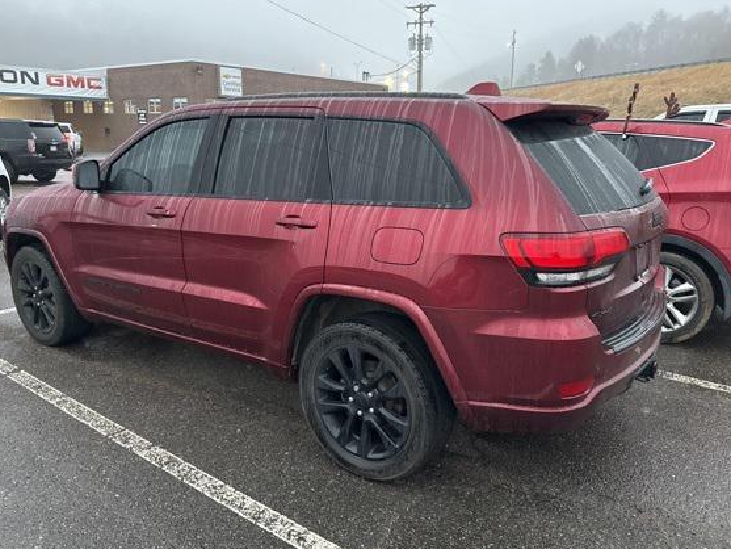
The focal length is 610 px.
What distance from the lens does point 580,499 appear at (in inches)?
107

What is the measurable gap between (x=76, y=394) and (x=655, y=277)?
3.42 m

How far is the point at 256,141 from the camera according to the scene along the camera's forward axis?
321 centimetres

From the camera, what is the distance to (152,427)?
3358 mm

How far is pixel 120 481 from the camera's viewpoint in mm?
2833

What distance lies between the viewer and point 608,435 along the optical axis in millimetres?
3285

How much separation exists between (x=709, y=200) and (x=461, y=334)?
275cm

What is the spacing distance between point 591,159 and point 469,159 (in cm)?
67

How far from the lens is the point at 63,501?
2681mm

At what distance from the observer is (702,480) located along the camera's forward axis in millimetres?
2885

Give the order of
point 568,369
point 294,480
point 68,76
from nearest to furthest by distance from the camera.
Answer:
point 568,369 → point 294,480 → point 68,76

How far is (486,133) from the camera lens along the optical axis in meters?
2.54

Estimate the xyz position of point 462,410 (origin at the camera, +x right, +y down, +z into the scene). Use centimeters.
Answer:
(42, 58, 260)

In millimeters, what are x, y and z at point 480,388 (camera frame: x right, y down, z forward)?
(479, 471, 2509)

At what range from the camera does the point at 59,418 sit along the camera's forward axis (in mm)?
3434

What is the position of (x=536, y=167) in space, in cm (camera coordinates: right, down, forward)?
(69, -43, 246)

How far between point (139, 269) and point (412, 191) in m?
1.94

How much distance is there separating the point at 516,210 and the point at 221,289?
167 cm

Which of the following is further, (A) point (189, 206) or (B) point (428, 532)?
(A) point (189, 206)

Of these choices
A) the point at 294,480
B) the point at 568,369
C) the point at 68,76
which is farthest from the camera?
the point at 68,76

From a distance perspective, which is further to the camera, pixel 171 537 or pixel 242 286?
pixel 242 286

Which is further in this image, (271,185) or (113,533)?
(271,185)

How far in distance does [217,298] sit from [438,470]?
1.47m
